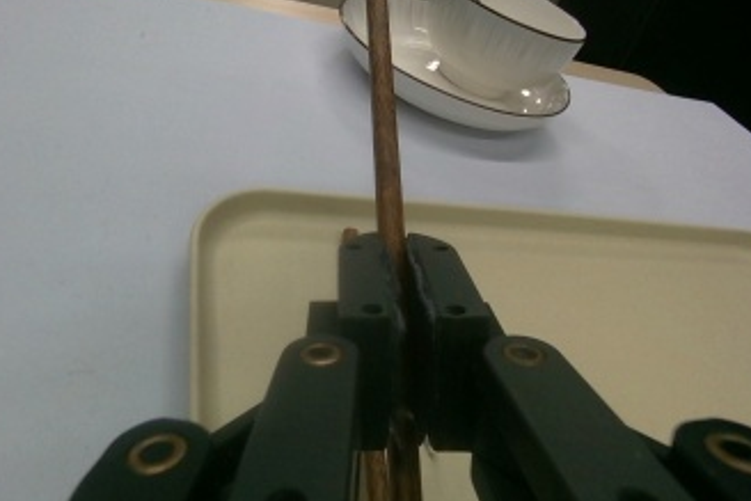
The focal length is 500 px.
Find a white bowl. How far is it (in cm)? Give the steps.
Pixel: (504, 37)
Edges: (429, 5), (560, 71)
Size in pixels = √((560 - 429)² + (71 - 5)²) = 147 px
Physical size ≈ 9.9 cm
Distance from the camera = focal length · physical size / size in pixels = 500 · 9.9 / 147 = 33.7 cm
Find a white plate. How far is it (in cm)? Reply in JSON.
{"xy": [452, 99], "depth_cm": 30.1}
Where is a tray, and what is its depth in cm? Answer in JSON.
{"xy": [681, 309], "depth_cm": 26.3}
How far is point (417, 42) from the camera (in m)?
0.404
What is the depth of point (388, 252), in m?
0.102
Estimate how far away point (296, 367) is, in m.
0.068
